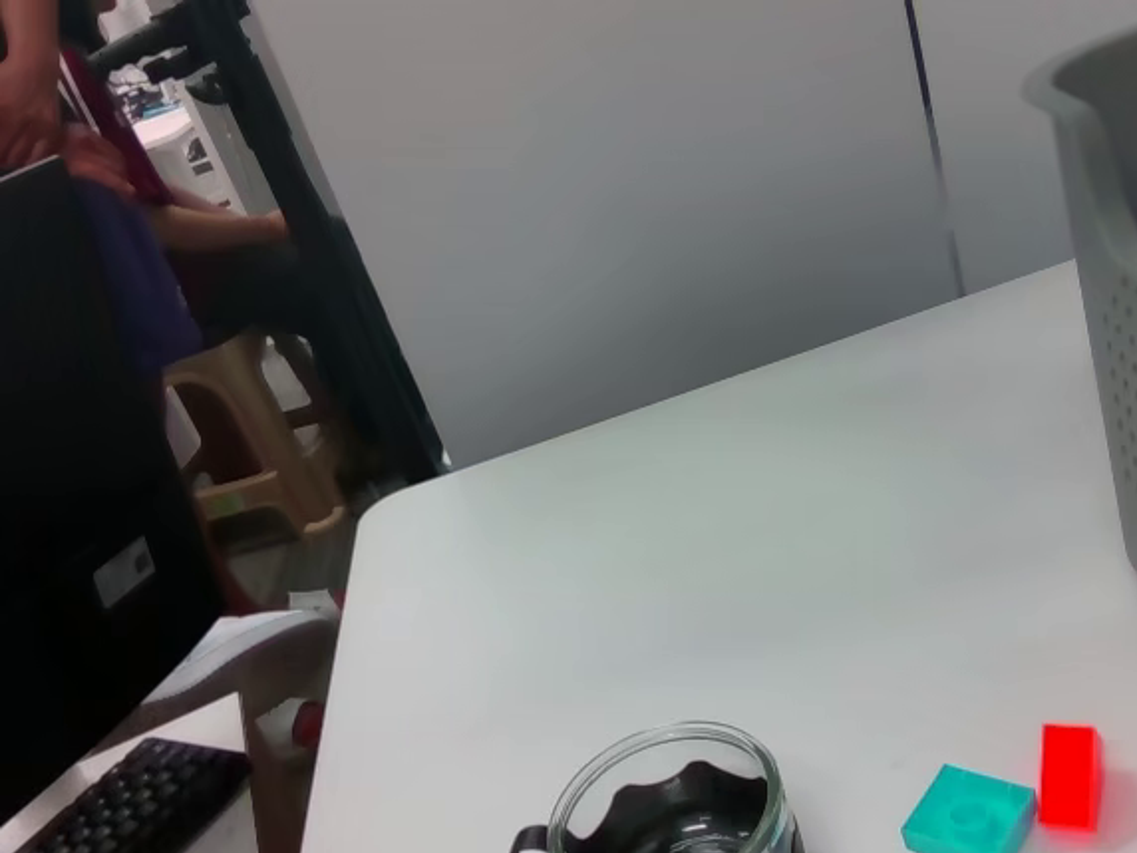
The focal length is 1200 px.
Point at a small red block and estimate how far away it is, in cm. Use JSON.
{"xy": [1070, 746], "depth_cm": 37.9}
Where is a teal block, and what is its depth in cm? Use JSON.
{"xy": [969, 824], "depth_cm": 37.5}
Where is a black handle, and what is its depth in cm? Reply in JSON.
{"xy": [531, 840], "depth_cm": 38.2}
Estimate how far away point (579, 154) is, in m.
0.767
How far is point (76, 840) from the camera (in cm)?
83.2
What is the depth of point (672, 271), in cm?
80.7
